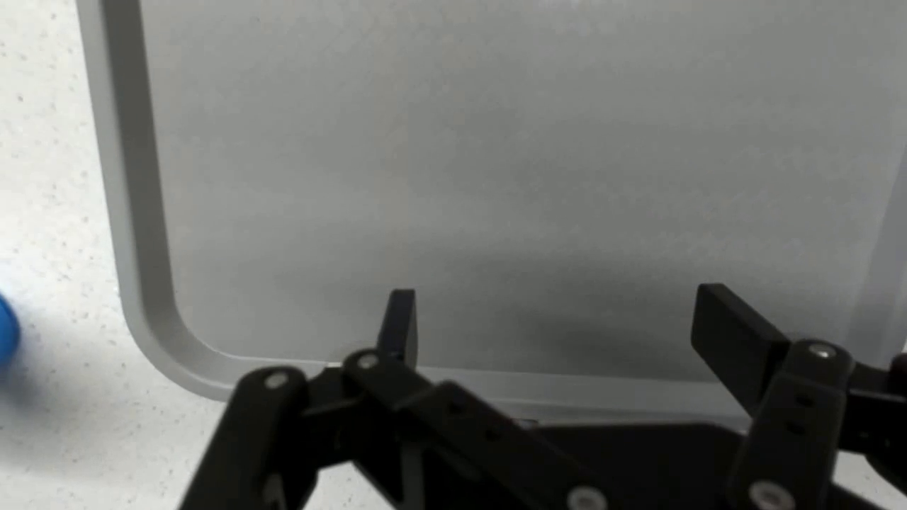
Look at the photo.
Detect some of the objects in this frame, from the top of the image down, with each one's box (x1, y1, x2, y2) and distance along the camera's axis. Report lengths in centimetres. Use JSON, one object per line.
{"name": "gray tray", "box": [79, 0, 907, 419], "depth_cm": 26.7}
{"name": "blue round object", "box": [0, 295, 20, 365], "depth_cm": 28.8}

